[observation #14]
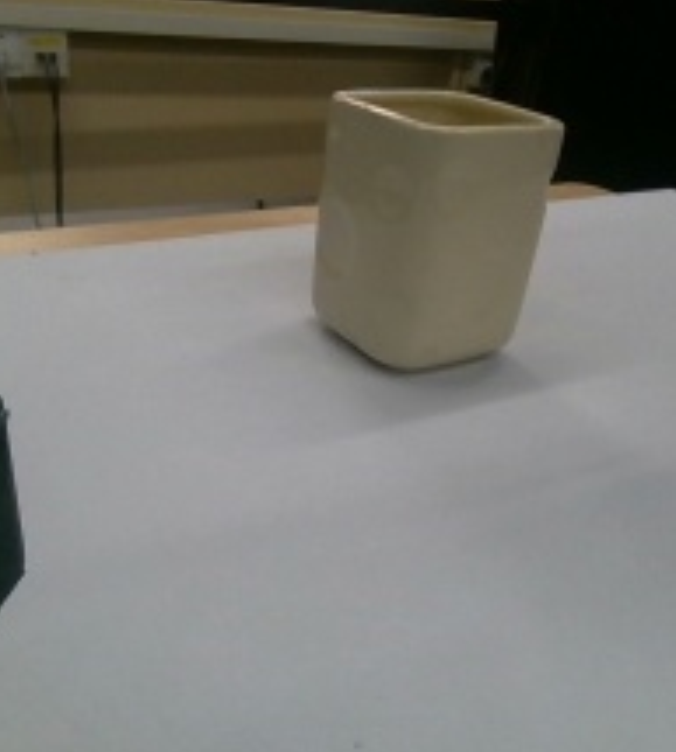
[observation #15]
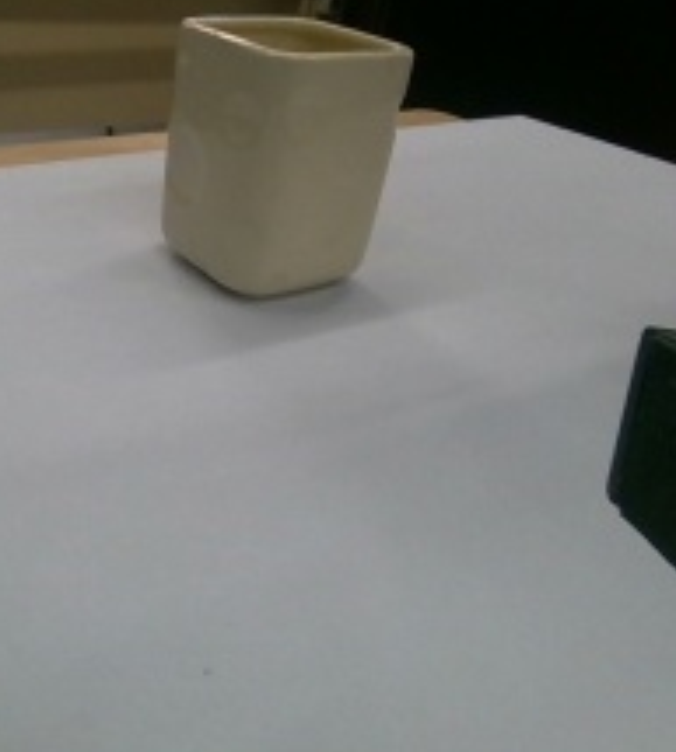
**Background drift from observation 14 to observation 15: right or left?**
left

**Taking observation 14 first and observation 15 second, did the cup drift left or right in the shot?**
left

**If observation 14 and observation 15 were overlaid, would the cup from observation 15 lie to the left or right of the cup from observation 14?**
left

